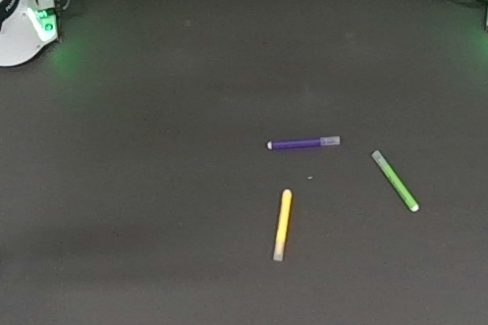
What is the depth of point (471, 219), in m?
1.11
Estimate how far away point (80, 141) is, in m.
1.20
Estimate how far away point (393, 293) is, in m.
1.07
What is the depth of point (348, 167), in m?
1.16
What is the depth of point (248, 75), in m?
1.22
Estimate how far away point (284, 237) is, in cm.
111.2
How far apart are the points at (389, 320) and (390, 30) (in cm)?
58.0
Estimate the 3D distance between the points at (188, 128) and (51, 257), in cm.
34.5
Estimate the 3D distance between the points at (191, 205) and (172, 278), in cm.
13.9
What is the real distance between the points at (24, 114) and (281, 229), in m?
0.55
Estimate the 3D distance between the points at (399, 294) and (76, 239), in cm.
56.9
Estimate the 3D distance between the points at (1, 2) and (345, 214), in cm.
72.1
